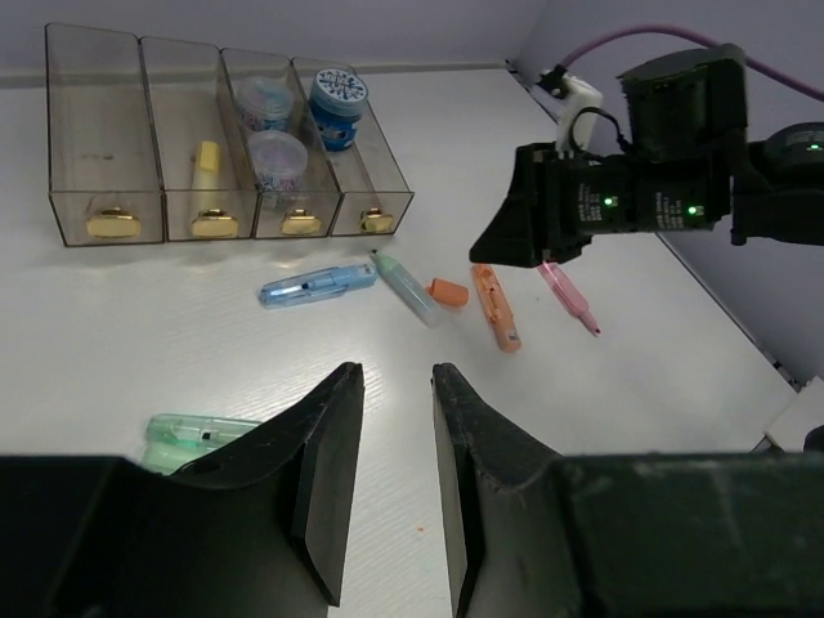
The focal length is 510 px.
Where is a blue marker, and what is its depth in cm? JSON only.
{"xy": [325, 283], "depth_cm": 48.9}
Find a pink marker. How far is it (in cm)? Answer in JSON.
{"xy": [554, 276], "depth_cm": 62.0}
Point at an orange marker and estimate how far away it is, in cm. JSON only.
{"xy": [493, 301], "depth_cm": 55.5}
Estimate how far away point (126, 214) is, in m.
0.410
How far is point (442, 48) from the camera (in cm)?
81.9
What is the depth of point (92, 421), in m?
0.360
